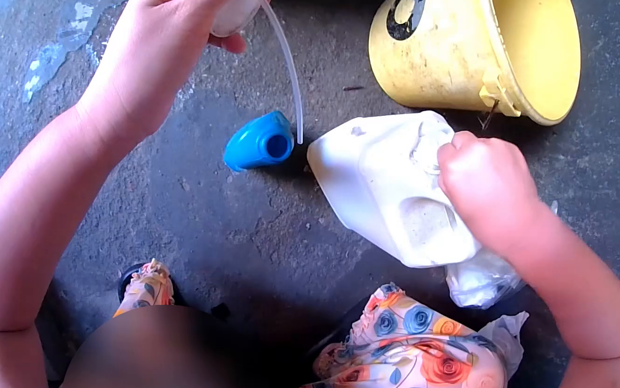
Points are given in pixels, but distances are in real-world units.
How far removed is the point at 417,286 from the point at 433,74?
47.3 centimetres

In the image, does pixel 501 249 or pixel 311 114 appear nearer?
pixel 501 249

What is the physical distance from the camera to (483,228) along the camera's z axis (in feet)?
0.56

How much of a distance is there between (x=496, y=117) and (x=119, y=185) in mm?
850

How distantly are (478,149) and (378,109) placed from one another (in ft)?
1.22

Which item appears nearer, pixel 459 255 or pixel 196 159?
pixel 459 255

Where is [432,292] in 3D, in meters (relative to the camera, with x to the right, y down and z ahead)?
(0.301, 0.241, 0.632)

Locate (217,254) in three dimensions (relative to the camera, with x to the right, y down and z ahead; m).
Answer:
(-0.159, 0.100, 0.459)

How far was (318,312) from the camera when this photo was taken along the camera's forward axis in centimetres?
54.3

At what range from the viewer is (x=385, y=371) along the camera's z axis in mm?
289

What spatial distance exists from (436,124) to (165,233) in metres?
0.42

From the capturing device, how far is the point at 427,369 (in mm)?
252

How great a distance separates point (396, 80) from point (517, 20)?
281mm

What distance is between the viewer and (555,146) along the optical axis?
48.9 centimetres

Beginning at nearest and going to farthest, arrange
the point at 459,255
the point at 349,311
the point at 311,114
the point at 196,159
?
the point at 459,255 → the point at 196,159 → the point at 311,114 → the point at 349,311

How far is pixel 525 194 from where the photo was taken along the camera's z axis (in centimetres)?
15.7

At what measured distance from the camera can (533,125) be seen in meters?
0.53

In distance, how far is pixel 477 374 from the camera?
0.705 ft

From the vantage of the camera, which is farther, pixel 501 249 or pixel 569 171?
pixel 569 171

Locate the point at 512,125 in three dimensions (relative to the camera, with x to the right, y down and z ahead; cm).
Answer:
(52.9, -19.5, 60.3)

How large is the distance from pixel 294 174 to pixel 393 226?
0.714 ft

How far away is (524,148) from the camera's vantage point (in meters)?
0.57

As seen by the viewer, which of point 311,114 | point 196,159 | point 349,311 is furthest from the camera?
point 349,311
